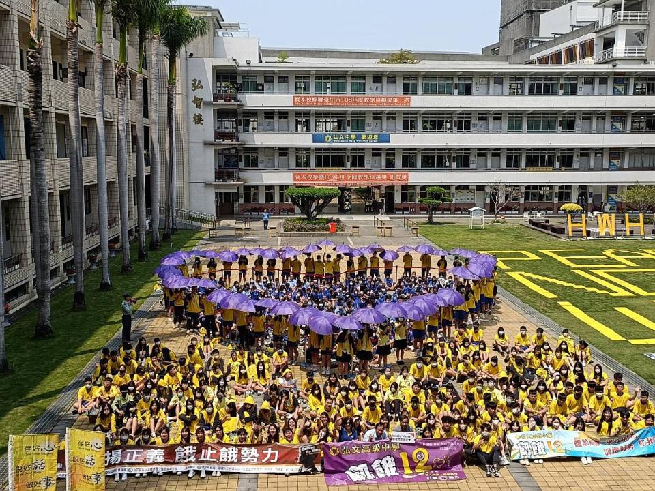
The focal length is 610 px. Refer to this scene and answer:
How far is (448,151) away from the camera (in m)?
56.4

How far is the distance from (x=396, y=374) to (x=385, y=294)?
594 cm

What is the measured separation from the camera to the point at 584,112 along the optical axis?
55625 mm

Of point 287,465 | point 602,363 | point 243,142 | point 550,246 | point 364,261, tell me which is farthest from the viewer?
point 243,142

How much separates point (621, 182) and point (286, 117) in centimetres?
3095

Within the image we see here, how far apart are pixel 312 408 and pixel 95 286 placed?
16.9 m

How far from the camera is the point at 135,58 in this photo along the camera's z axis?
4234 cm

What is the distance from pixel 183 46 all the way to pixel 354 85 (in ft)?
56.7

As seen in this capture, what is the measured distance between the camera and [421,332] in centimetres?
1834

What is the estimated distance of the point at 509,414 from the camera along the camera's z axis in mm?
13023

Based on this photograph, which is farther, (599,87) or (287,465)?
(599,87)

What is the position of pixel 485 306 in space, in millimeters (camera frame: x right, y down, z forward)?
(6009, 2323, 23250)

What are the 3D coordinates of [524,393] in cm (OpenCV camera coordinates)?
(449, 338, 1393)

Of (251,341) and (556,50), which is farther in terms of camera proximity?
(556,50)

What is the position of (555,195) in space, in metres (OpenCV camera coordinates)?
(21.20, -4.67, 56.94)

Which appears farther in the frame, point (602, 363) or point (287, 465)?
point (602, 363)

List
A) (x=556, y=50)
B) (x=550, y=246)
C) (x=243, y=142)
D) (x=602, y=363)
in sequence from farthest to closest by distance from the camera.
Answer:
(x=556, y=50), (x=243, y=142), (x=550, y=246), (x=602, y=363)

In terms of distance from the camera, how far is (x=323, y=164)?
55.9 meters

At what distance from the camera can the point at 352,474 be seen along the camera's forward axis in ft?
38.4

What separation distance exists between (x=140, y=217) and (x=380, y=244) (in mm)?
14887

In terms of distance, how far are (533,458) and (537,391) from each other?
197 cm

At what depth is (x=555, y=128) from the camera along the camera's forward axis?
185 ft

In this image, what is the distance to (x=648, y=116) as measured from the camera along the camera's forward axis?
56.4 metres
